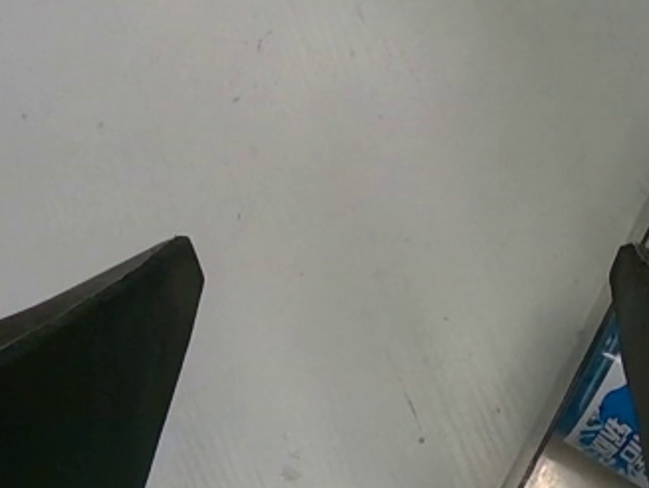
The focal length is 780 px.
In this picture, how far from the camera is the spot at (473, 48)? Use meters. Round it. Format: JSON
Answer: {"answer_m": 0.39}
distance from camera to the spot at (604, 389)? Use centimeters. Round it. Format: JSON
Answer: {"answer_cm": 27}
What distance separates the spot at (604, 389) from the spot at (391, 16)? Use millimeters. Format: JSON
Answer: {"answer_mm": 224}
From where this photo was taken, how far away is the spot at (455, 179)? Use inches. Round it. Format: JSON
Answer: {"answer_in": 14}
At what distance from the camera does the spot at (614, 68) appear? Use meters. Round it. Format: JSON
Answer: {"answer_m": 0.38}
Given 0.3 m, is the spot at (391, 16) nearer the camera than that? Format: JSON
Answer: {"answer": false}
